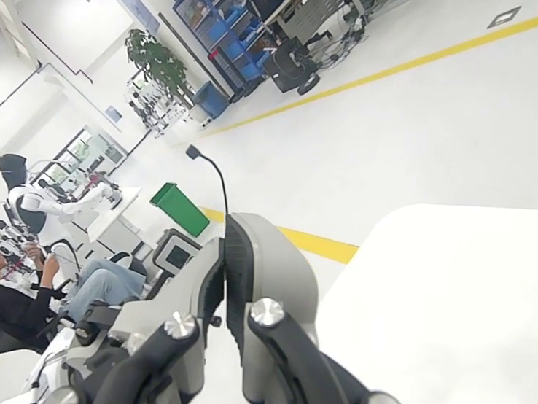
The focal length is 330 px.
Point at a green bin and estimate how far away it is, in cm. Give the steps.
Position in the image: (170, 199)
Endpoints: (159, 189), (204, 228)
Size in the image = sqrt((204 - 159)^2 + (228 - 189)^2) = 60 px
True size: about 47.5 cm
Distance = focal length * true size / size in the image = 330 * 47.5 / 60 = 261.2 cm
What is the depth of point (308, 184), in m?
2.075
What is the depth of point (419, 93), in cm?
189.7
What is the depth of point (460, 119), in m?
1.531
